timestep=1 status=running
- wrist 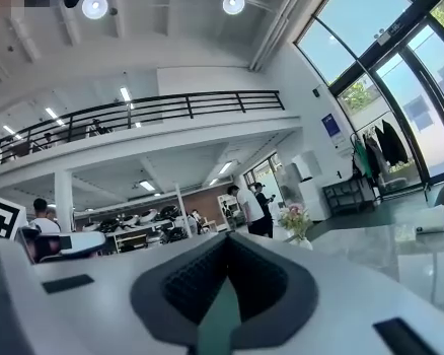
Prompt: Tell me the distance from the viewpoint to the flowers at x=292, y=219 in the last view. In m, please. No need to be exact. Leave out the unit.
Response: 0.8

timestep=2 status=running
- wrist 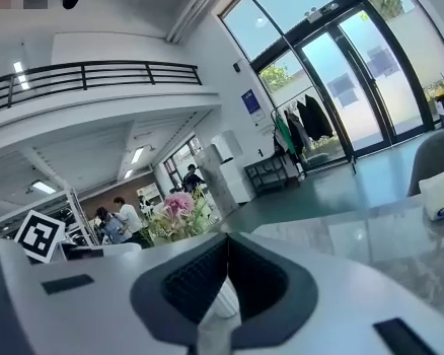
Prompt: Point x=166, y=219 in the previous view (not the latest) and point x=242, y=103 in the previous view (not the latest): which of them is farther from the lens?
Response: point x=242, y=103 in the previous view (not the latest)

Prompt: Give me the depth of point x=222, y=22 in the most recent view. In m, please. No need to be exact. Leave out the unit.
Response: 2.8

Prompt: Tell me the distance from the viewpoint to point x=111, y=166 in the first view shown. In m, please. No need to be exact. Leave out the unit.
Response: 3.3

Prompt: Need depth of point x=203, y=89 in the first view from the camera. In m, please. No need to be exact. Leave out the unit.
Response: 3.6

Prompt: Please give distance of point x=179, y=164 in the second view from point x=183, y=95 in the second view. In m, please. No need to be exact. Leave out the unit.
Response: 4.0

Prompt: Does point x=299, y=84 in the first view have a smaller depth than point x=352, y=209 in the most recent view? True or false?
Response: false

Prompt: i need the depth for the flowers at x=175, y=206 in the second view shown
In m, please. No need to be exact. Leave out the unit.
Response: 0.3

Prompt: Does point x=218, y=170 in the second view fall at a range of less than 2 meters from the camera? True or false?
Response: false

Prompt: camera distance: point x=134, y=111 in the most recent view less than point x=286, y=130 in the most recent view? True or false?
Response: true

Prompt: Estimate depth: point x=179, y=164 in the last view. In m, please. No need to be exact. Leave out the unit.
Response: 6.6

